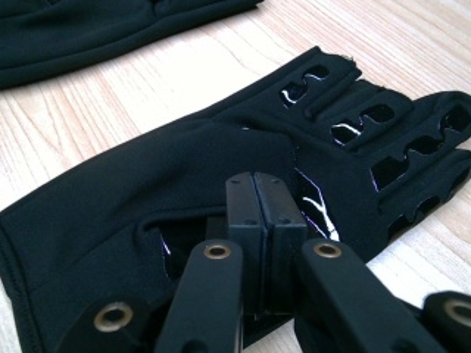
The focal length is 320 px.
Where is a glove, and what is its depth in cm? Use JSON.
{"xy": [89, 241], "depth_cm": 11.5}
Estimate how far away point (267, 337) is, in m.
0.110
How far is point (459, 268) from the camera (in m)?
0.132
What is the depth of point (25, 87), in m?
0.173
